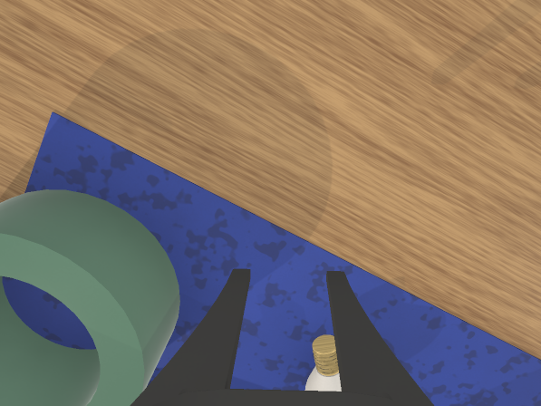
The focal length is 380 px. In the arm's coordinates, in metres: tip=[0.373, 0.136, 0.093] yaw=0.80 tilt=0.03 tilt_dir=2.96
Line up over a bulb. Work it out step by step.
Bulb: pixel (324, 366)
Where the gripper would land: (291, 223)
Error right in the image: about 0.019 m
Error up in the image: about -0.065 m
Image right, in the arm's axes = (cos(yaw), sin(yaw)) = (cos(0.80), sin(0.80)) = (0.697, 0.717)
Image up, in the arm's axes = (-sin(yaw), cos(yaw)) = (-0.717, 0.697)
Move = error right * image right + error up * image up = 0.019 * (0.697, 0.717) + (-0.065) * (-0.717, 0.697) = (0.060, -0.032) m
Goal = tip + move = (0.373, 0.136) + (0.060, -0.032) = (0.433, 0.104) m
Length of the move = sqrt(0.060^2 + (-0.032)^2) = 0.068 m
Lined up to begin with (within 0.02 m)? 0.068 >= 0.02, so no
